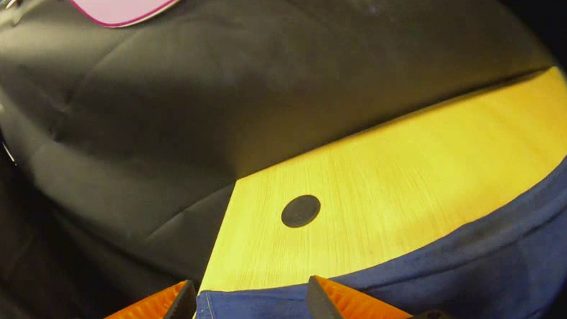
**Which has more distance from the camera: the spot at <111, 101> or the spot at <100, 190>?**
The spot at <100, 190> is the more distant one.

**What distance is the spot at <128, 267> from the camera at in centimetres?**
Roughly 46.6 centimeters from the viewpoint.

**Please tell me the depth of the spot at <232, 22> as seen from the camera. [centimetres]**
About 31.4 centimeters.

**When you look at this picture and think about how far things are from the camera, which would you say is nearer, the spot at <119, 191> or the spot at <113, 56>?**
The spot at <113, 56>.

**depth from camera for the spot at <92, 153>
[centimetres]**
The camera is 41.1 centimeters from the spot at <92, 153>.

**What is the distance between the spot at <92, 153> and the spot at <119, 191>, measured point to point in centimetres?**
Just about 12.9 centimeters.

